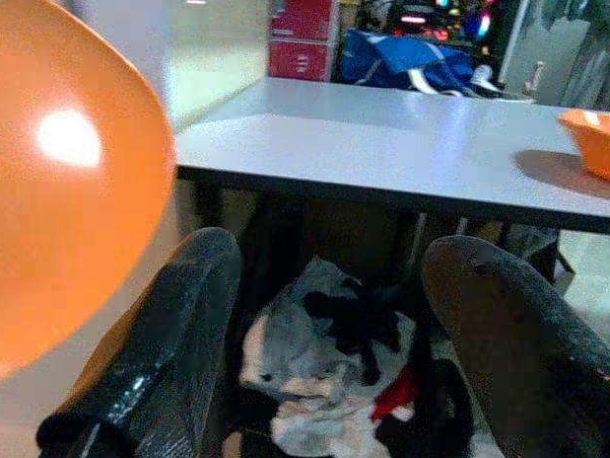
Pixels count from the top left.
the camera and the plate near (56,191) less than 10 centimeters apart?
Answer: no
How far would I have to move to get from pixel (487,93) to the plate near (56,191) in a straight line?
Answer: about 111 centimeters
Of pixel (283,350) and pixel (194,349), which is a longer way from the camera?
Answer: pixel (283,350)
